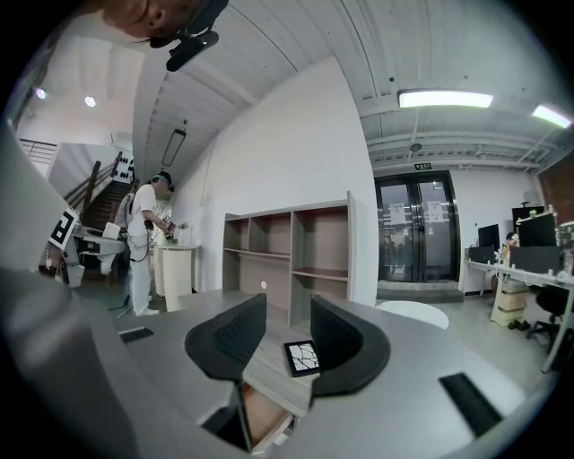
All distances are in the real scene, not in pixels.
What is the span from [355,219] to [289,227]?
37.4 cm

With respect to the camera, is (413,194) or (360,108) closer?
(360,108)

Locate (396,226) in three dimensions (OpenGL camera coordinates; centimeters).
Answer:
(242.8, 0.8, -259.5)

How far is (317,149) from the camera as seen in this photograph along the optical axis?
739 mm

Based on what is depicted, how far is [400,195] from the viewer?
2577 mm

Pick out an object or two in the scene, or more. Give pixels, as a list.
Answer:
- open drawer (261, 418)

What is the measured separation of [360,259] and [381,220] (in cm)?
294.0

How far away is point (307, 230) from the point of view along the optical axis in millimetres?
714

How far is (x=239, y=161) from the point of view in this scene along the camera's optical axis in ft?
4.008

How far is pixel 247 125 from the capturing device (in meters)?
1.284

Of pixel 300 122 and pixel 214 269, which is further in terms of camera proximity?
pixel 214 269

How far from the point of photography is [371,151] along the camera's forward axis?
80.89 inches

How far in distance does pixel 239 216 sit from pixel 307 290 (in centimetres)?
72.2

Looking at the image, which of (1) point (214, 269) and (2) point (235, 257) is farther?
(1) point (214, 269)

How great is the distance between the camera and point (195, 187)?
1.981 metres

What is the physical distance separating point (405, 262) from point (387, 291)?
30.14 inches

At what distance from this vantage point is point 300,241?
0.666m

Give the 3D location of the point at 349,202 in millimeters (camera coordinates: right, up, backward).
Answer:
(226, 93, -483)
